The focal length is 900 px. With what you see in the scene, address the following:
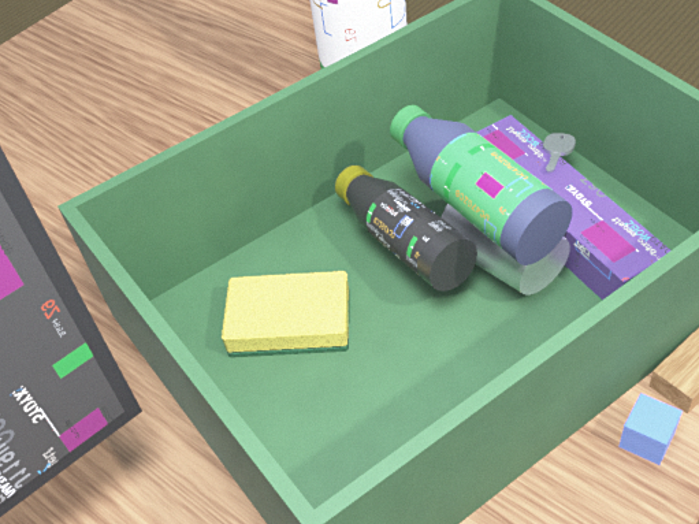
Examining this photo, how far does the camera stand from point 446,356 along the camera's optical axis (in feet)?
2.100

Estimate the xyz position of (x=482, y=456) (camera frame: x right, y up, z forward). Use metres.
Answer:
(0.077, -0.113, 0.516)

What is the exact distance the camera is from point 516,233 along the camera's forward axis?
22.42 inches

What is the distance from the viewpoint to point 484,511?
56.3 cm

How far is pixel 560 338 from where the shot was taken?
1.636ft

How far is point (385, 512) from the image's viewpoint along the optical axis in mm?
479

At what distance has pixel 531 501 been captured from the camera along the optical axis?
0.563 meters

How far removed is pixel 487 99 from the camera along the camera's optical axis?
812 mm

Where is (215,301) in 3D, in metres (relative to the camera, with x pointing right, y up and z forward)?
(-0.103, -0.031, 0.697)

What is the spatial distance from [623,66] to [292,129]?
25.2 centimetres

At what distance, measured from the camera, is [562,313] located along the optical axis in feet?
2.144

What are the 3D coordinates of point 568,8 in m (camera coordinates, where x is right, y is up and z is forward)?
(0.585, 0.676, 2.396)

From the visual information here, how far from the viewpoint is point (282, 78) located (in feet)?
2.876
